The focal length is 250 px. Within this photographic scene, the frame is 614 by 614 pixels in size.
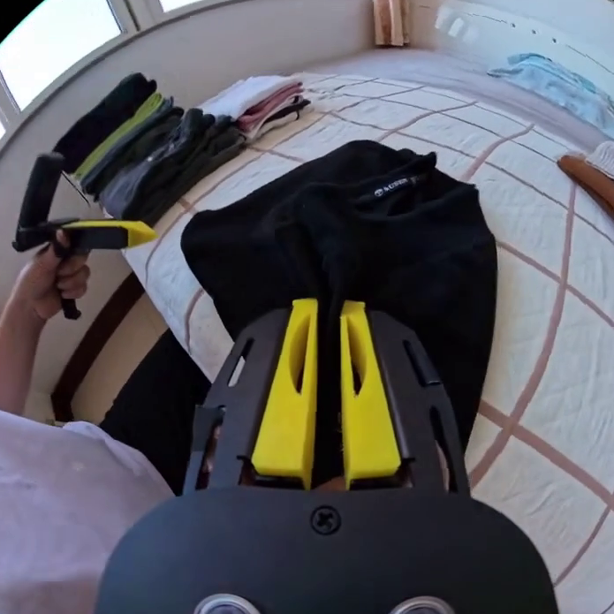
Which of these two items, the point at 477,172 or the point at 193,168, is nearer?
the point at 477,172

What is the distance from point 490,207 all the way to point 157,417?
647 millimetres

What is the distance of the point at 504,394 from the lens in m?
0.178

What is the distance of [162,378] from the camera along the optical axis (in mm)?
419

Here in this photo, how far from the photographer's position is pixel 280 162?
0.442 meters

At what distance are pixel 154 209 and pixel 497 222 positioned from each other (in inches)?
23.78

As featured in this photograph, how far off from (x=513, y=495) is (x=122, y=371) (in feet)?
5.304

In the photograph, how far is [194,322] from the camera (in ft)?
1.082

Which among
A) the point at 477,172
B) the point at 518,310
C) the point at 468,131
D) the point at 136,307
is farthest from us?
the point at 136,307

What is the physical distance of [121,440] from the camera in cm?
33.0

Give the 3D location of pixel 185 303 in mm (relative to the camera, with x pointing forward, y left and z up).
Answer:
(345, 181, 8)

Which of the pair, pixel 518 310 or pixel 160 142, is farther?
pixel 160 142

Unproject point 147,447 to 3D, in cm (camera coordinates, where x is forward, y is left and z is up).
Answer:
(33.4, 28.2, -23.0)

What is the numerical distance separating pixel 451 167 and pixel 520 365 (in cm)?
34.8

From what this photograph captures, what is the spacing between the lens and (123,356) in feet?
3.932

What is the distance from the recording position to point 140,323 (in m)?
1.262

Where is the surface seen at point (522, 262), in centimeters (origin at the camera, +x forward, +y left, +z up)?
(23.5, -26.8, 6.5)

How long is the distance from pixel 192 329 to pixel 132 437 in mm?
239

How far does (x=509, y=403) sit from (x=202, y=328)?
369 mm

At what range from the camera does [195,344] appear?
33.9 cm

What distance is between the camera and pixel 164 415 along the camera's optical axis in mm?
378

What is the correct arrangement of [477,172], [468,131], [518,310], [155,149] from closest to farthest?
1. [518,310]
2. [477,172]
3. [468,131]
4. [155,149]
